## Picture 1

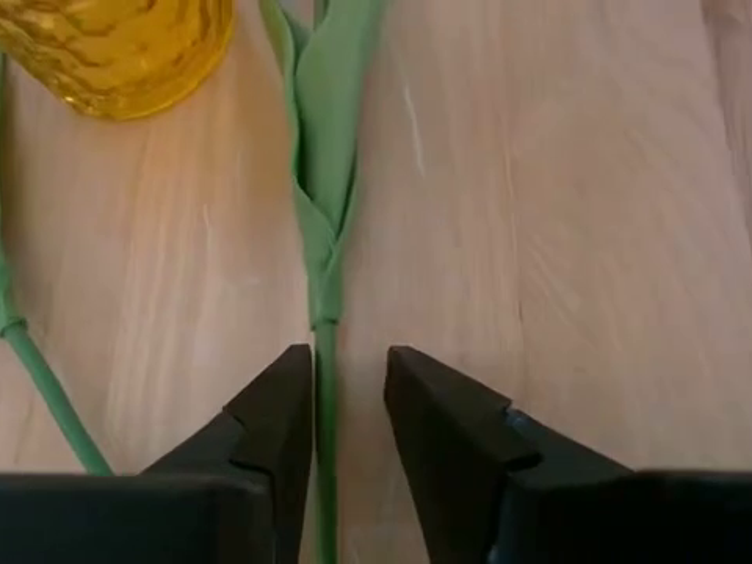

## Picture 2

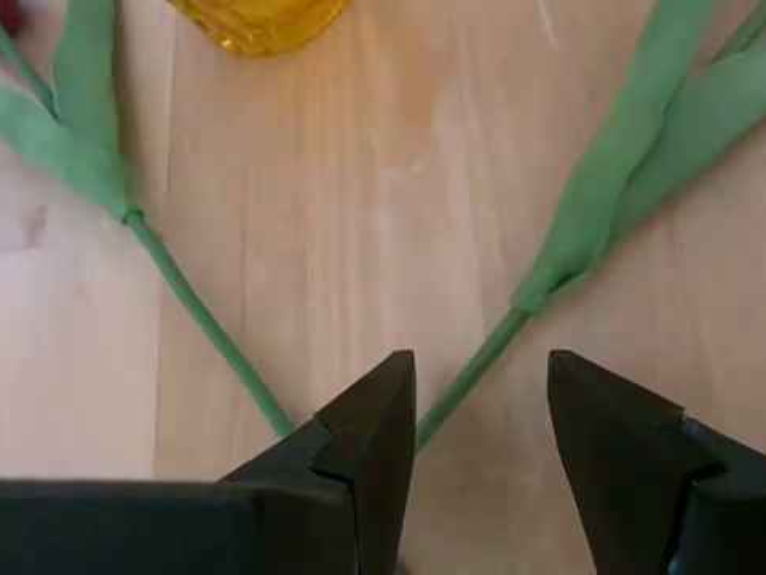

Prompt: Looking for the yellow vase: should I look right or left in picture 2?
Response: left

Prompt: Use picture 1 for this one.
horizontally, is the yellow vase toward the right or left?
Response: left

